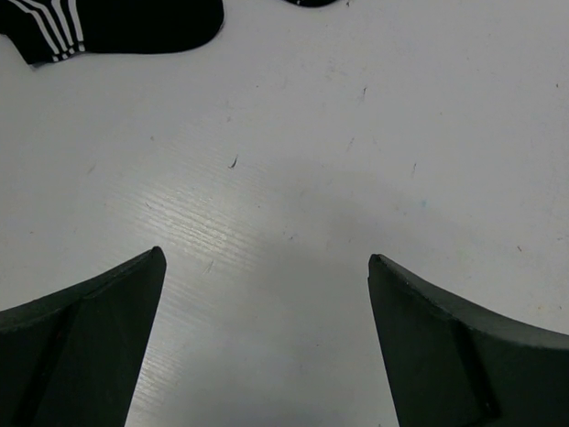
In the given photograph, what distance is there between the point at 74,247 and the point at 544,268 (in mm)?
411

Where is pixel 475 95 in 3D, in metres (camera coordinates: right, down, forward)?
(0.193, -0.120, 0.365)

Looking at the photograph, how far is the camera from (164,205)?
0.28m

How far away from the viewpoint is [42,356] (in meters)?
0.07

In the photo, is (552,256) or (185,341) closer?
(185,341)

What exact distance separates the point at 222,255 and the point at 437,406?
0.22m

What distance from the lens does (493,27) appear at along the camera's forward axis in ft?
1.28

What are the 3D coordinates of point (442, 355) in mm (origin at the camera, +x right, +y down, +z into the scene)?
(36, 32, 81)

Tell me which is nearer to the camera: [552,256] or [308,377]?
[308,377]

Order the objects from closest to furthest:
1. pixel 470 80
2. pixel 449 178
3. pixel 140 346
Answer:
pixel 140 346
pixel 449 178
pixel 470 80

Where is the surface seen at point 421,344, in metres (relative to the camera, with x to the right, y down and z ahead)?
(0.036, 0.034, 0.092)

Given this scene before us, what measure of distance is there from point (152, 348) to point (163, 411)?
45 mm

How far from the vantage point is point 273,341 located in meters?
0.28

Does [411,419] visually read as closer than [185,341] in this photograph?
Yes

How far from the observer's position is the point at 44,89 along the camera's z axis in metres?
0.29

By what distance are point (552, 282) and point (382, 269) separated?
304mm

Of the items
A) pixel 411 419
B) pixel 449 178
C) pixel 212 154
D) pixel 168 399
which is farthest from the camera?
pixel 449 178

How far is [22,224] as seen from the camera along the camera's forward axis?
10.32 inches

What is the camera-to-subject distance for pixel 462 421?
7.4 cm

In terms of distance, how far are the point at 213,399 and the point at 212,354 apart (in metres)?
0.03

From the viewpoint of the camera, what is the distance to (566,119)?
38.1 centimetres

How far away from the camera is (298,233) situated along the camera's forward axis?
0.985ft

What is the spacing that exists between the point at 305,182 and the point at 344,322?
0.12 metres
